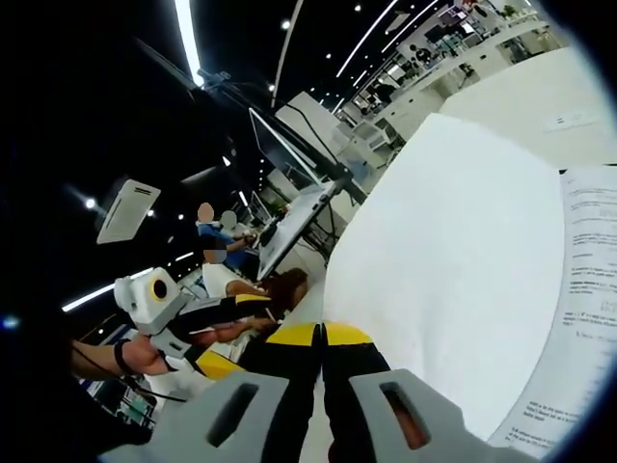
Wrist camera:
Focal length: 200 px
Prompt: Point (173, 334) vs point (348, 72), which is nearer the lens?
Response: The nearer one is point (173, 334).

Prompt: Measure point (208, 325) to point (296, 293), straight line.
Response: It comes to 4.2 ft.

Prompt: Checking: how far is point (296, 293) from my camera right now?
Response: Maybe 4.8 ft.

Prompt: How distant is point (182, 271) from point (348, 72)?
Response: Straight line: 21.6 ft.

